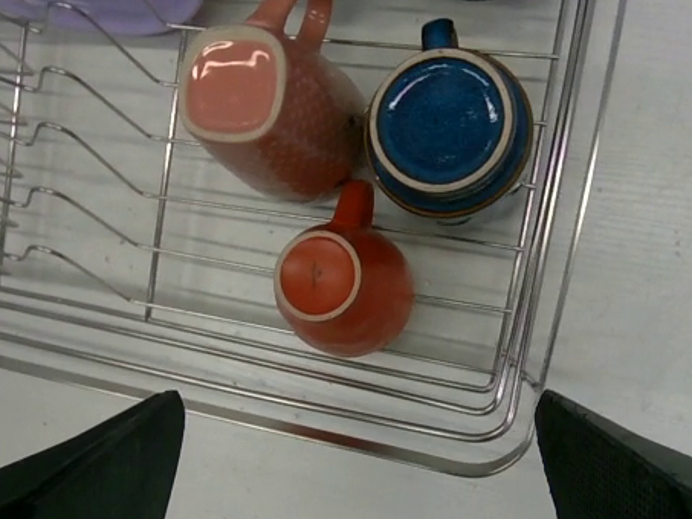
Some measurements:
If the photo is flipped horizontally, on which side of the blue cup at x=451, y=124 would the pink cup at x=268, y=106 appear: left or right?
Right
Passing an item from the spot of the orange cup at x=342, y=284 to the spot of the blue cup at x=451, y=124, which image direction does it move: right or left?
Right
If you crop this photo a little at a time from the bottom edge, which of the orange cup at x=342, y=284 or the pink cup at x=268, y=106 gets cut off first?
The orange cup
